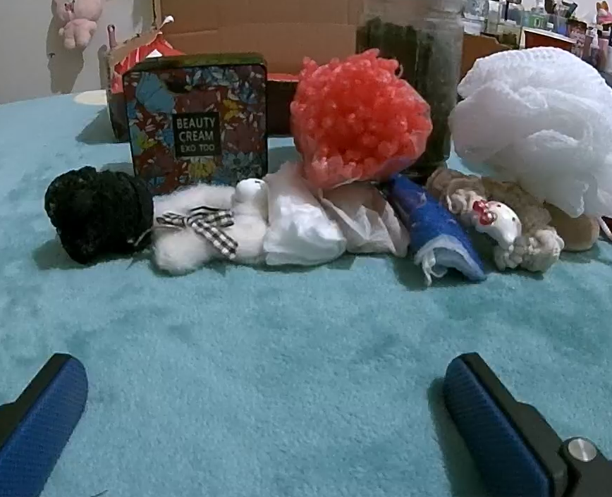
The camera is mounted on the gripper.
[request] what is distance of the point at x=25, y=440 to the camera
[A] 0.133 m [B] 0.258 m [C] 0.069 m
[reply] [C]
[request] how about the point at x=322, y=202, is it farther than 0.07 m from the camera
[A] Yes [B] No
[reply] [A]
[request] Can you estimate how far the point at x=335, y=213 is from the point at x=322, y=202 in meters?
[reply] 0.007 m
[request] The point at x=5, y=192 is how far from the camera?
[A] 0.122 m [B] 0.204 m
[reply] [B]
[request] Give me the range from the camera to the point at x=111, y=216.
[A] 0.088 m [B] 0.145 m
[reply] [B]
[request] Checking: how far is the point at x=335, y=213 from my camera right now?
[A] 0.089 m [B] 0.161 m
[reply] [B]
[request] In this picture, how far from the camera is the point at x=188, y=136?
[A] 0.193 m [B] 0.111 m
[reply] [A]
